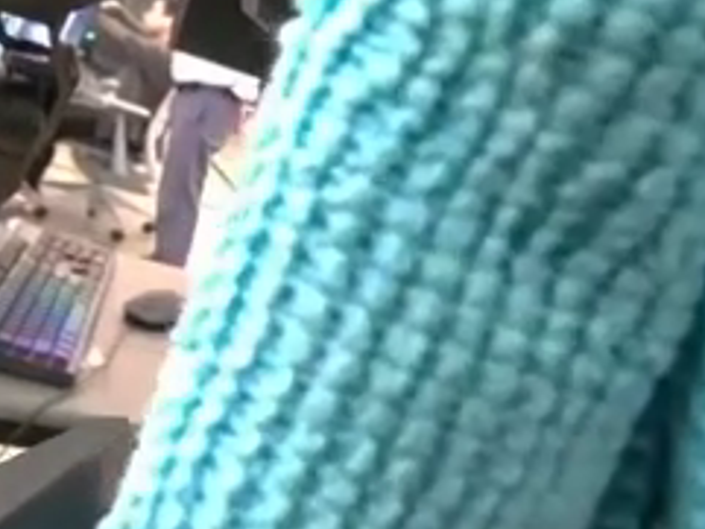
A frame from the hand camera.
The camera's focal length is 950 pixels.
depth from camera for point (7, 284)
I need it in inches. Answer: ~42.5 in
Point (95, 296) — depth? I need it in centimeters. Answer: ~116.5 cm
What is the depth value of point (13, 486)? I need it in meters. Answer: ~0.086 m
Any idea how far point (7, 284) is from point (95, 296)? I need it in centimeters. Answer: ~11.5 cm
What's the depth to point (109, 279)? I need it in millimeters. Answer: ~1247 mm
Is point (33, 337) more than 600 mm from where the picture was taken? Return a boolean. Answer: true
